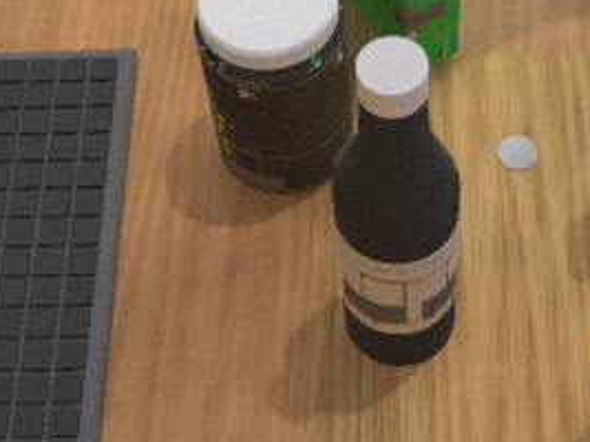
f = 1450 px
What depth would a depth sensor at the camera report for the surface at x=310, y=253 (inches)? 32.2 inches
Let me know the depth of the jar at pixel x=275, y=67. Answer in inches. 28.8 inches
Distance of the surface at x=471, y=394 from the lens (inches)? 30.2 inches
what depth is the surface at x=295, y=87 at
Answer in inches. 29.3 inches
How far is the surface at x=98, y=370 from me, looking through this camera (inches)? 30.6 inches
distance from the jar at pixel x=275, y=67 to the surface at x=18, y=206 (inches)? 7.5 inches
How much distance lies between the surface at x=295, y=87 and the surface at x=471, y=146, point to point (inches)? 5.8 inches
